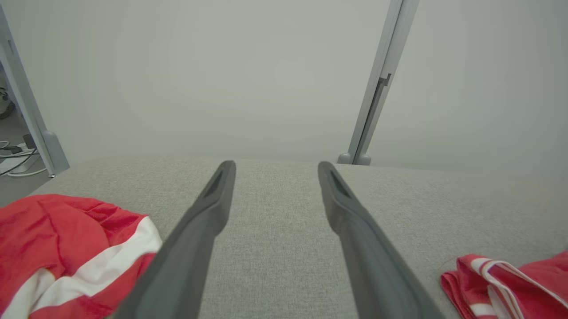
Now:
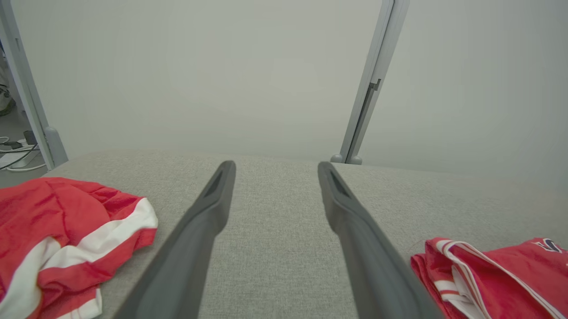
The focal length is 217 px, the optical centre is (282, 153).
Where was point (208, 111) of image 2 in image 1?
[210, 111]
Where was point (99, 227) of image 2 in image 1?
[97, 254]
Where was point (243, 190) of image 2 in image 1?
[253, 200]
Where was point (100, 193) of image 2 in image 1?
[99, 210]
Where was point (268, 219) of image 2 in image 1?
[282, 234]
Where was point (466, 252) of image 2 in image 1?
[505, 272]
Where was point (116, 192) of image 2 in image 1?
[115, 209]
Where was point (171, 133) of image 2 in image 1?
[172, 134]
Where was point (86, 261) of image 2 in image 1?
[84, 295]
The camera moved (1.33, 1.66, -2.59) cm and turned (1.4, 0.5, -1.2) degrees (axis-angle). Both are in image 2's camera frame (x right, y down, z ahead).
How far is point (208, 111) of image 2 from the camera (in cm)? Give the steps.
In image 1: (210, 111)
Lens distortion: small
With the camera's turn undone = (210, 111) rotated by (-1.4, -0.5, 1.2) degrees = (209, 115)
Disparity in y = 115 - 111 = 4 px, too small to triangulate
Estimated depth ~ 67.1 cm
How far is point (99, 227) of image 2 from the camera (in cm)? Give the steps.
In image 1: (97, 254)
Lens distortion: too large to triangulate
Estimated depth ~ 20.2 cm
